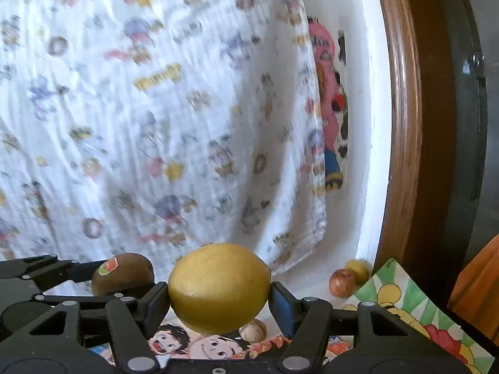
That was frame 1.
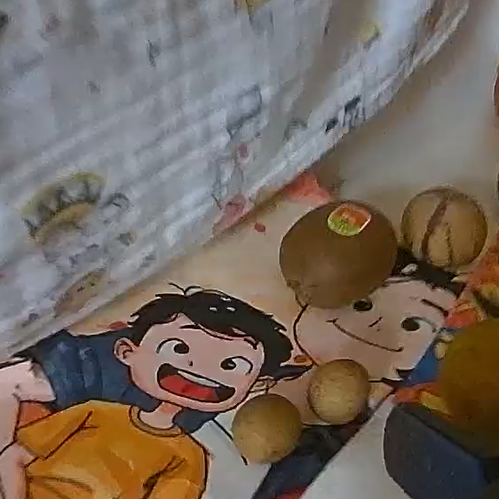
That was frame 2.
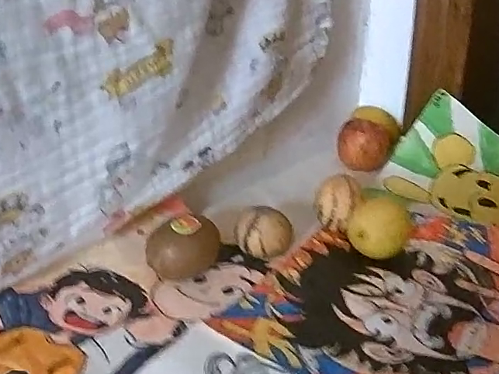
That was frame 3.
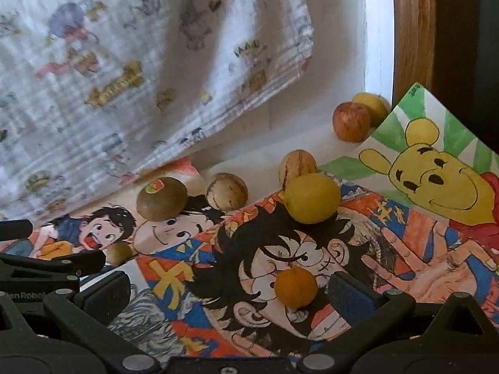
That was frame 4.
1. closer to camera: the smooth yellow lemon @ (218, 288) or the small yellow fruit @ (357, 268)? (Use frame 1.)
smooth yellow lemon
